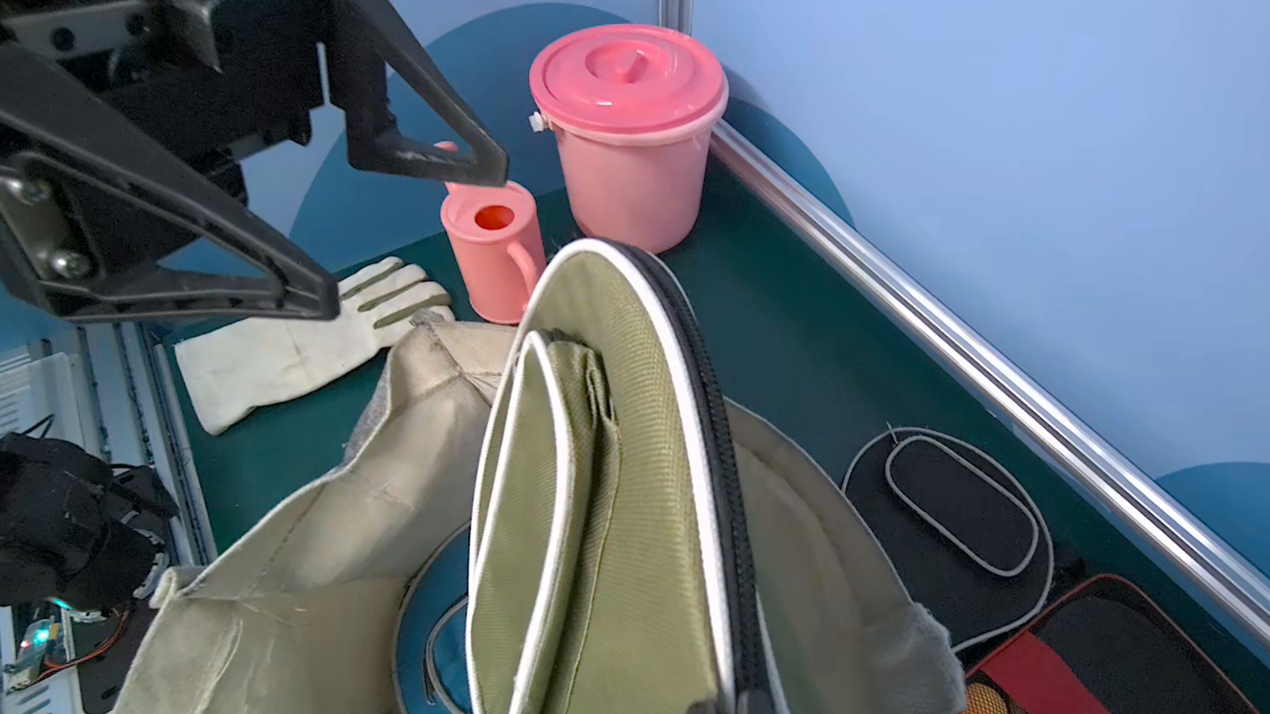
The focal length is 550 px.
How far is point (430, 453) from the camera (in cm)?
28.2
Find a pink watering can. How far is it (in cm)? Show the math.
Position in the image: (492, 247)
Opposite edges: (457, 258), (542, 242)
Span in the image = √((542 − 457)² + (258 − 242)²) = 86 px
Actual span ≈ 9.0 cm
Depth = focal length × actual span ÷ span in the image = 550 × 9.0 ÷ 86 = 57.6 cm
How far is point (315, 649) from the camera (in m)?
0.298
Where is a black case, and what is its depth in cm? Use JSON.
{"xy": [955, 520], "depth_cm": 52.8}
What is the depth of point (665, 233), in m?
0.707
